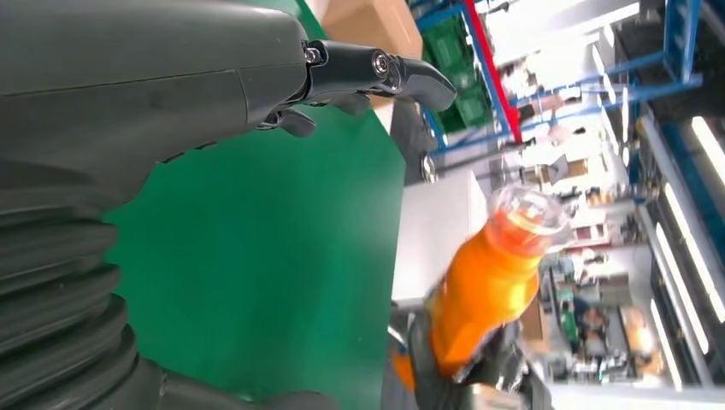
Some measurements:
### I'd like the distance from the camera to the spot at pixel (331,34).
70.5 cm

